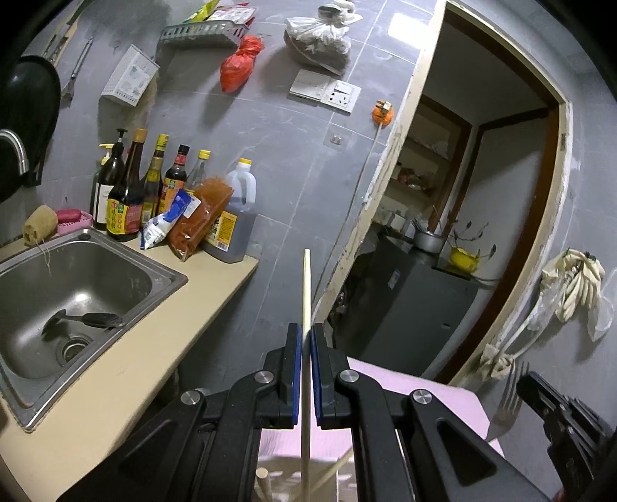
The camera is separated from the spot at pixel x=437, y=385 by 40.4 centimetres.
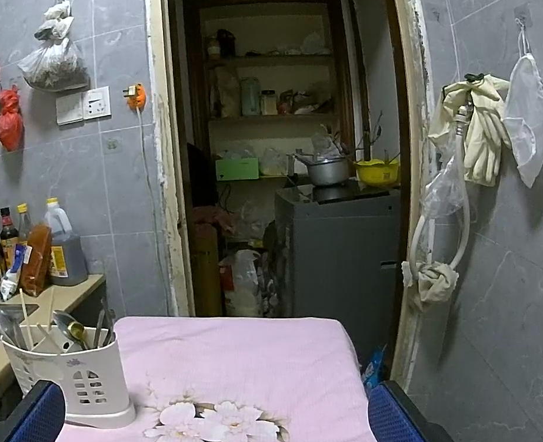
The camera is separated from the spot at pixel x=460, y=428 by 82.9 centimetres.
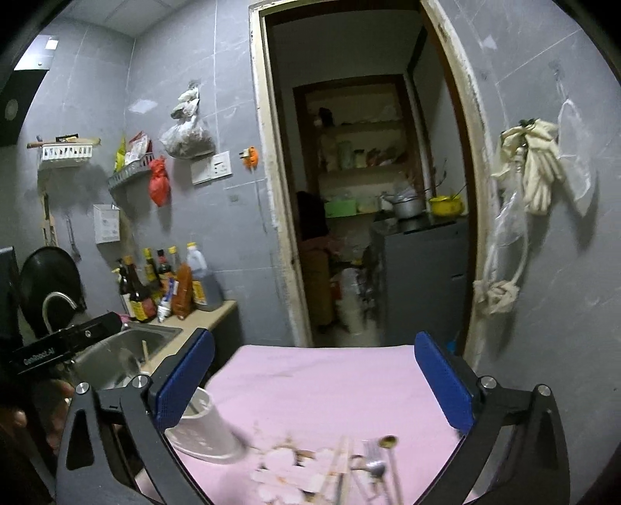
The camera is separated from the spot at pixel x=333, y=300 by 178.9 centimetres.
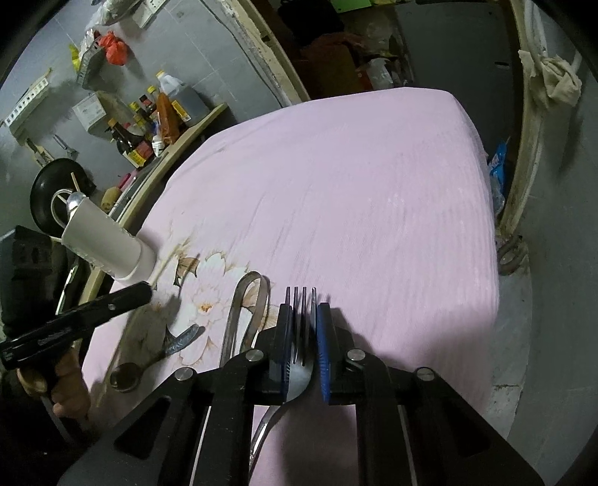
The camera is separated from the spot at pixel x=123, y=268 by 22.5 centimetres.
